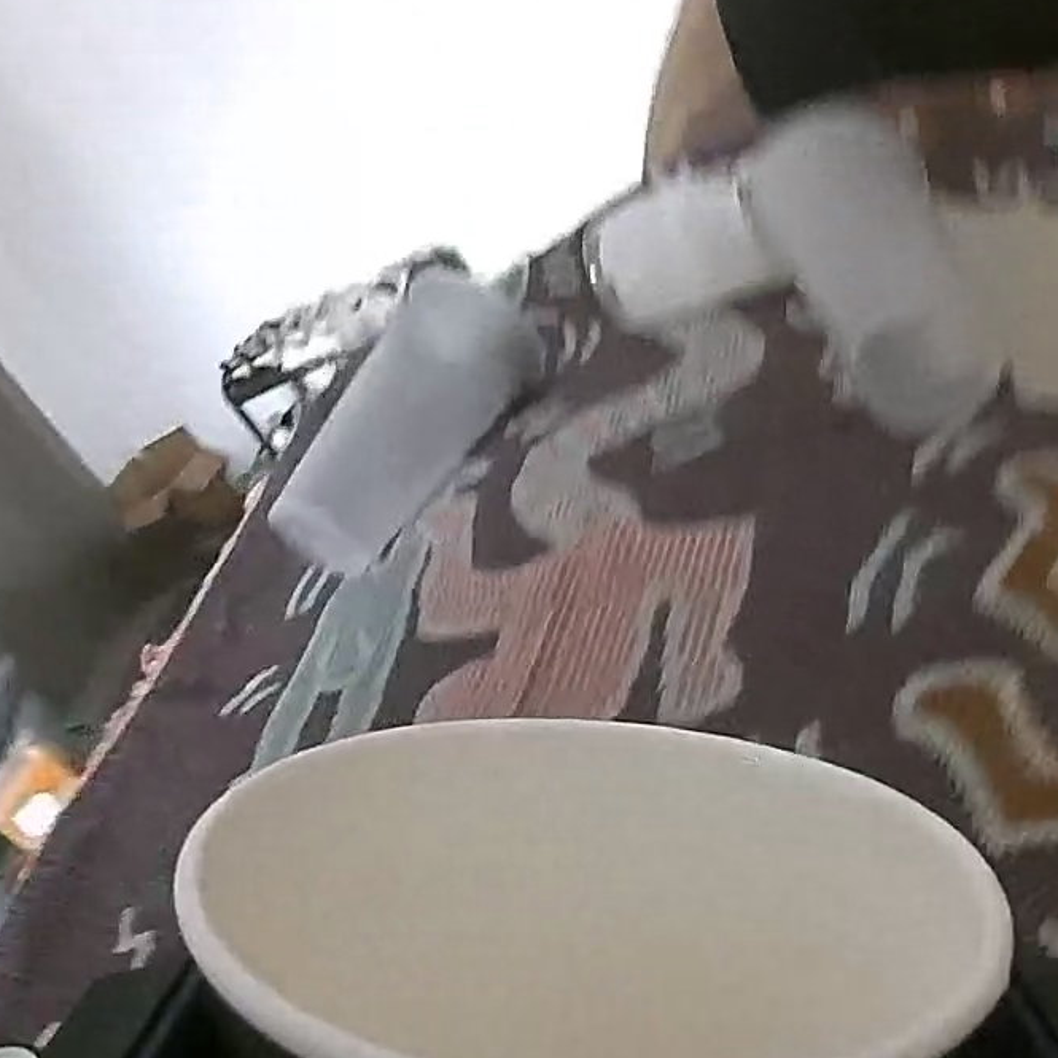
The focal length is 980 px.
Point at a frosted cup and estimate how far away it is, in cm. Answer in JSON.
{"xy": [452, 355], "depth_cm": 48.3}
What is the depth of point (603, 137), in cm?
173.2
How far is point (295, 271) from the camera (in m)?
2.13
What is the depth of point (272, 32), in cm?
168.6
